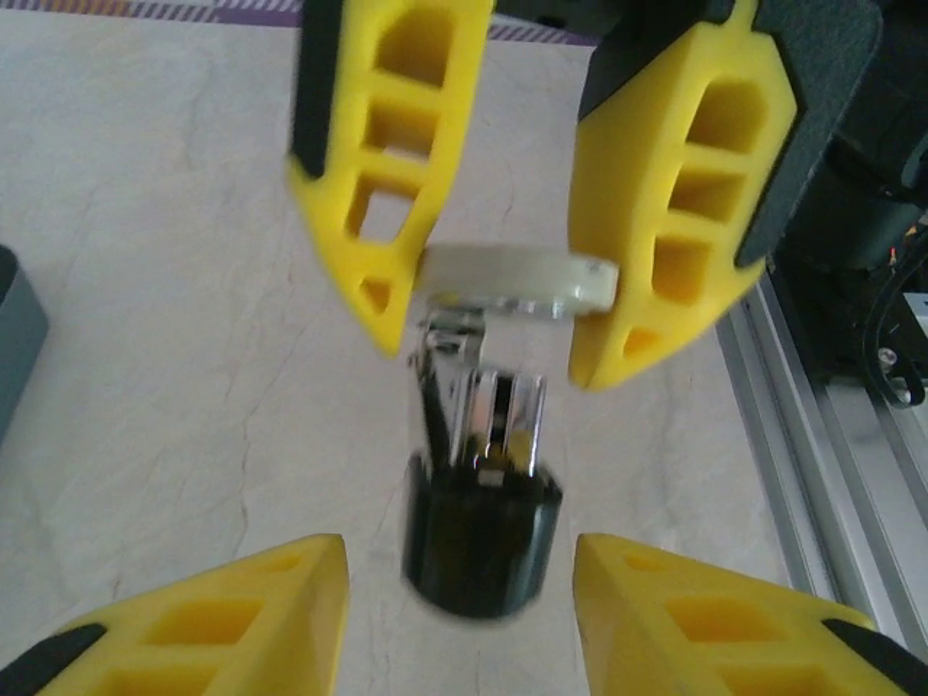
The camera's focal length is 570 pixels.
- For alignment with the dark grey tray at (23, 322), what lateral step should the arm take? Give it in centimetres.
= 21.2 left
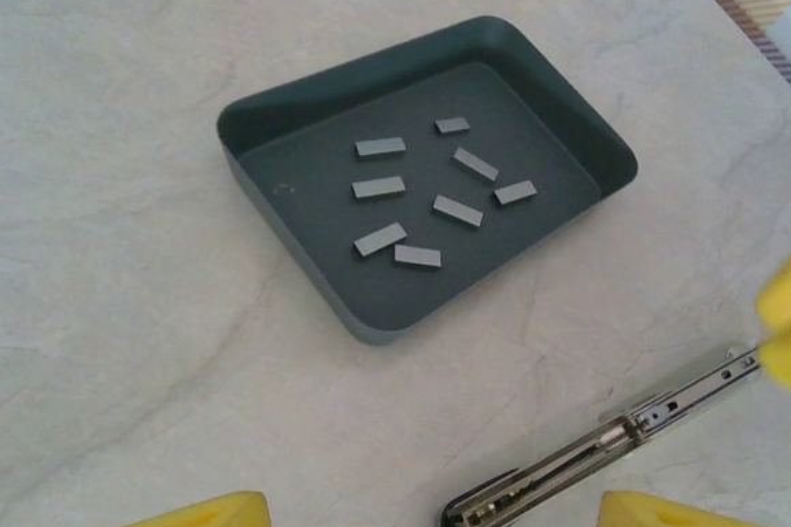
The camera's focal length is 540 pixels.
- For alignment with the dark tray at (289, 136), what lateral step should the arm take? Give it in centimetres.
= 10.0 left
